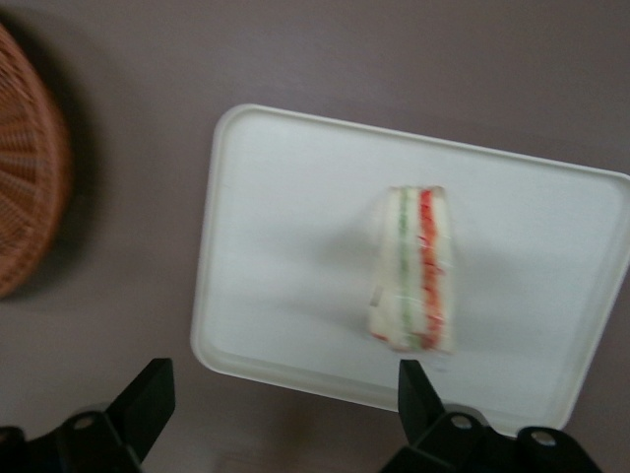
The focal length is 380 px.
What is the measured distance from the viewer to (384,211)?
350 mm

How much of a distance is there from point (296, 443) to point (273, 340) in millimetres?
125

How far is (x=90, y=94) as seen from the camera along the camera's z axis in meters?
0.353

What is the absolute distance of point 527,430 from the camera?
0.323 feet

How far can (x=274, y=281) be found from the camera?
37.6cm

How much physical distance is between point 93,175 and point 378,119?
0.912 feet

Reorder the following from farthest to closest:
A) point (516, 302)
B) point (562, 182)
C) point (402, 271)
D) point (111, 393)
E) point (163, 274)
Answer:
point (111, 393) > point (163, 274) > point (516, 302) > point (562, 182) > point (402, 271)

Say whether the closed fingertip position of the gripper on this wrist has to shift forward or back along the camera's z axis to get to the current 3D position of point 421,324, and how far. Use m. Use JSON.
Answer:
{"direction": "forward", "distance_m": 0.123}

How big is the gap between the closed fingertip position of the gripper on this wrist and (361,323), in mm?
221

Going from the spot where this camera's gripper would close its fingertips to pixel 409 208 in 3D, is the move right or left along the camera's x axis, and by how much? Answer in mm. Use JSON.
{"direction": "right", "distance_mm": 93}

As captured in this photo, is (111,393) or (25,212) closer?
(25,212)

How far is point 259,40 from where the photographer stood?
0.330 meters

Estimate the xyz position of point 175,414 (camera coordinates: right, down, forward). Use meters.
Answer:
(-0.158, 0.192, 0.423)

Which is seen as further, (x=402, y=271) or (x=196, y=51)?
(x=196, y=51)

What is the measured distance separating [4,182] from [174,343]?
0.227m

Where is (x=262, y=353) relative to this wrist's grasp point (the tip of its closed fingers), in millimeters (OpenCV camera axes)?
(-45, 63, 231)

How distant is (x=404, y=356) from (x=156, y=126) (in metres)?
0.325

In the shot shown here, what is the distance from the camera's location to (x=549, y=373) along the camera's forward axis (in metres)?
0.367

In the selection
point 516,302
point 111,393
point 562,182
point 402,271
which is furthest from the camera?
point 111,393

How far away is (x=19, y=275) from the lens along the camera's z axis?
340mm

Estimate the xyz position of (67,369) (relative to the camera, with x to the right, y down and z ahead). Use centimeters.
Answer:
(-28.0, 14.2, 42.4)

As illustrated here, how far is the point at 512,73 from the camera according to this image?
0.315 meters

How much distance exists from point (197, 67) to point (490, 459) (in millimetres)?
357

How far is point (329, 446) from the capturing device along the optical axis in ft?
1.350

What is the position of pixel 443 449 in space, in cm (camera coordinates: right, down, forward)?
(3.0, 5.0, 9.2)

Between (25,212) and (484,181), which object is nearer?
(484,181)

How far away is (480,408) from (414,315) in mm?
172
